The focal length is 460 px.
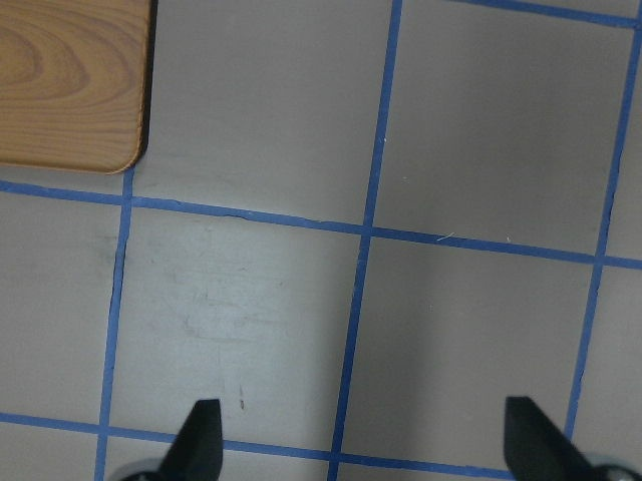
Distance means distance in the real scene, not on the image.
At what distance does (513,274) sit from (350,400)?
212mm

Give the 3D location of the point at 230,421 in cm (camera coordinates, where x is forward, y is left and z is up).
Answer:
(48.1, 9.9, -18.9)

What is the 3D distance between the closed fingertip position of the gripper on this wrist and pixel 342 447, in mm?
361

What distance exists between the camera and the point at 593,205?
0.472m

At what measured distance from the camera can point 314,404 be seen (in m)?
0.481

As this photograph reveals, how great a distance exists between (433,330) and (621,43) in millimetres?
344

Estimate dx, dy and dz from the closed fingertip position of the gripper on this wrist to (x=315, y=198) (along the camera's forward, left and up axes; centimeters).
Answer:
(30.6, 2.2, 9.9)

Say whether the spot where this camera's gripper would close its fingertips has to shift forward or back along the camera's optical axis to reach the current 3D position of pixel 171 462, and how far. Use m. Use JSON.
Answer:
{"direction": "back", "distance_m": 0.049}

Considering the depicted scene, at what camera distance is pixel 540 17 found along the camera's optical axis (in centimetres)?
45.8

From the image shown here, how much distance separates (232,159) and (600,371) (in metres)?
0.439

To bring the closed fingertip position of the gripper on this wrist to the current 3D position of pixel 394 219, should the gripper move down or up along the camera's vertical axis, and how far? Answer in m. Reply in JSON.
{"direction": "up", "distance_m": 0.078}

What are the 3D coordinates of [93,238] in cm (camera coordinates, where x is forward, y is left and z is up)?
(46.5, 23.2, 0.1)

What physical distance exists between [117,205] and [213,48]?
182 mm

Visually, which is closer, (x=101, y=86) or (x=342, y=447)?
(x=101, y=86)

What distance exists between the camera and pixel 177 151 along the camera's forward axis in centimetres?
46.0

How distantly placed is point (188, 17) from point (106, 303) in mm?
295

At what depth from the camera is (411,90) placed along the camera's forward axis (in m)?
0.461

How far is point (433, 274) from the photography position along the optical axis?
0.474m

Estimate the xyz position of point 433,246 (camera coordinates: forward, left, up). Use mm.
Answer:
(472, -110, -6)

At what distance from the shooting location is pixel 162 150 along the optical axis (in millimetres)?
460

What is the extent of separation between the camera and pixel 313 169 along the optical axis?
1.523ft

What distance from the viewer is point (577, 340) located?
482 millimetres

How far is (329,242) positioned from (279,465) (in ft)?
0.789
